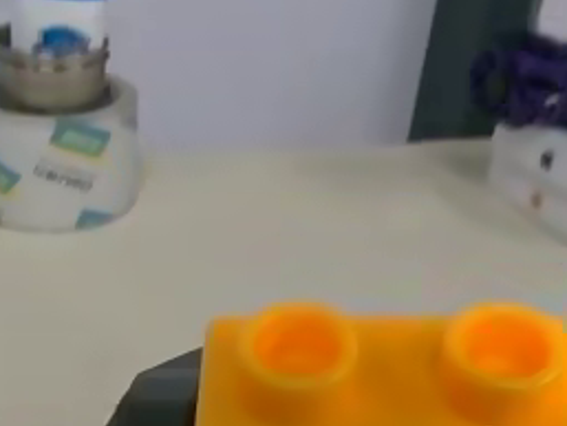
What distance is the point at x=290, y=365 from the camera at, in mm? 72 mm
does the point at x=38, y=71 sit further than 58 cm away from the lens No
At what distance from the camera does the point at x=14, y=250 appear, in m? 0.415 m
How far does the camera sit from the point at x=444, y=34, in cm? 92.7 cm
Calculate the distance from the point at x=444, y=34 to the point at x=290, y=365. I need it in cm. 89.3 cm
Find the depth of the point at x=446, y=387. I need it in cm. 6.9 cm
